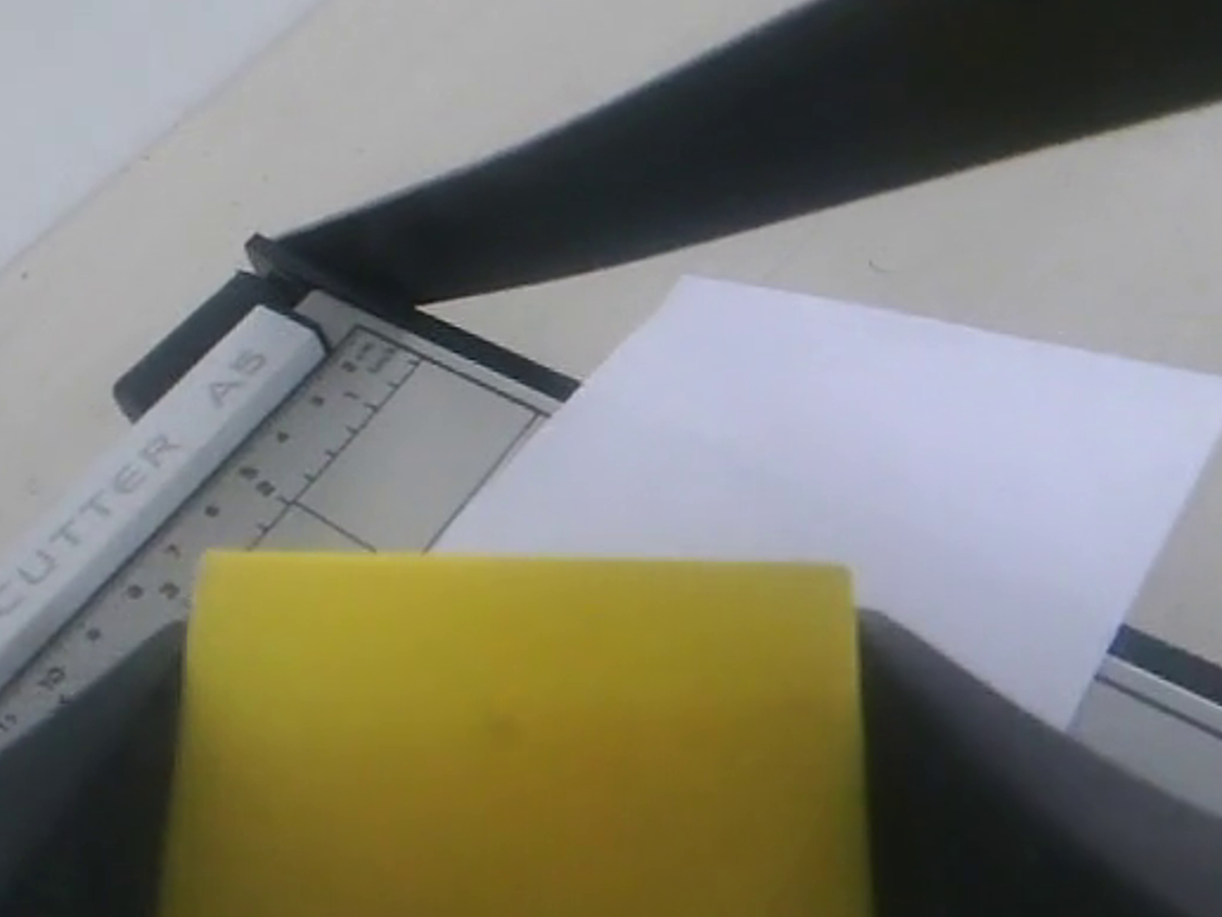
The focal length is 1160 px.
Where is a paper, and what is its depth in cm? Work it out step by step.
Location: (998, 484)
Endpoints: (582, 393), (1154, 555)
Apparent size = √((1154 - 582)² + (555 - 393)²) = 594 px
Real size ≈ 10.9 cm
Depth = focal length × real size / apparent size = 1160 × 10.9 / 594 = 21.3 cm
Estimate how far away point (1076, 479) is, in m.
0.226
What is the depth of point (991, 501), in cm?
22.4
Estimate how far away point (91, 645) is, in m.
0.223
